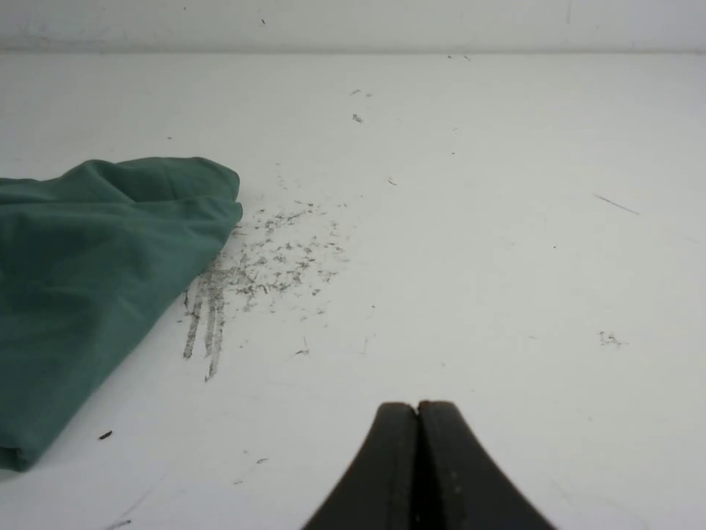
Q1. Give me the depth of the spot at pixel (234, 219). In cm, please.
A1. 43

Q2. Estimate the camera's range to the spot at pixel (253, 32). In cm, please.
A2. 75

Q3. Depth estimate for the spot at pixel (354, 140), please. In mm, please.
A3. 563

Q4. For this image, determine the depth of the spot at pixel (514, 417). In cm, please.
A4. 31

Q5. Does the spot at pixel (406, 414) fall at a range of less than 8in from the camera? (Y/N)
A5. Y.

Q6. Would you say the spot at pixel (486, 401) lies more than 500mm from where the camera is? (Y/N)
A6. N.

